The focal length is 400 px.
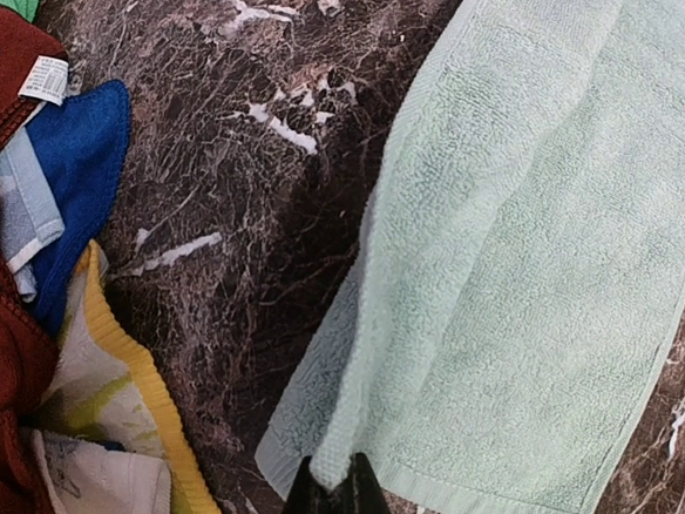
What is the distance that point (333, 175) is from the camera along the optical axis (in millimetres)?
163

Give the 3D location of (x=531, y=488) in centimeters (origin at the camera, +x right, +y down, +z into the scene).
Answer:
(8.3, 10.0, 14.2)

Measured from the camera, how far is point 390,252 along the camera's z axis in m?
0.140

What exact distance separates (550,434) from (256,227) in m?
0.153

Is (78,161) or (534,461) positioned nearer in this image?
(534,461)

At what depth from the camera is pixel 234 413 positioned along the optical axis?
16.2 cm

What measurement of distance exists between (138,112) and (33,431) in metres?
0.166

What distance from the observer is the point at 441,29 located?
0.528 ft

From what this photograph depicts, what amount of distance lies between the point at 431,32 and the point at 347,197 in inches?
3.45

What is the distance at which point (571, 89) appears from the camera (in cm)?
14.8

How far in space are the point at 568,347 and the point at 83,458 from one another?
22.0cm

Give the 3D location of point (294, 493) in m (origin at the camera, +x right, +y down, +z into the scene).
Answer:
(-0.009, 0.048, 0.072)

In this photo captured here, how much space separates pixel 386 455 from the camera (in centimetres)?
14.9

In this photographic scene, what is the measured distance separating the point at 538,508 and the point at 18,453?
22.2 centimetres

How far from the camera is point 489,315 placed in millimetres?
148

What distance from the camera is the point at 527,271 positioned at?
0.147 metres

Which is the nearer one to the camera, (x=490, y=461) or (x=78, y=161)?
(x=490, y=461)

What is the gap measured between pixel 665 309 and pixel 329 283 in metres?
0.152

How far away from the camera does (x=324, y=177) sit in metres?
0.163

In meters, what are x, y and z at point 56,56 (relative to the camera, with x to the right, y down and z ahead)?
(-0.161, -0.115, 0.169)
